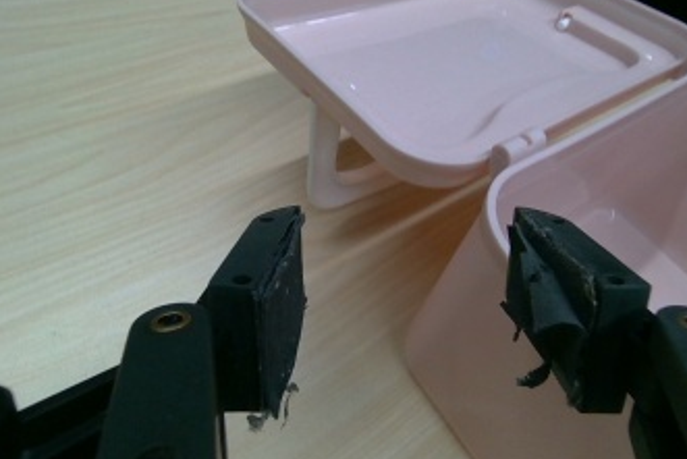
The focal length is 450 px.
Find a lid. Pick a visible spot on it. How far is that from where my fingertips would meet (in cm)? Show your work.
Where the fingertips would meet: at (410, 245), depth ≈ 11.2 cm
Lid: at (455, 61), depth ≈ 24.4 cm
Forward = object depth - fingertip depth = 24.4 - 11.2 = 13.2 cm
Right of the fingertips ≈ 3.7 cm
Down from the fingertips ≈ -9.3 cm
Distance = sqrt(forward^2 + right^2 + down^2) = sqrt(13.2^2 + 3.7^2 + (-9.3)^2) = 16.6 cm
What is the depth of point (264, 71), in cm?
34.4
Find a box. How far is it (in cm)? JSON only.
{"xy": [511, 75], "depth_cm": 24.0}
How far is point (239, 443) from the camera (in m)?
0.200
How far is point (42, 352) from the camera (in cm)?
20.6
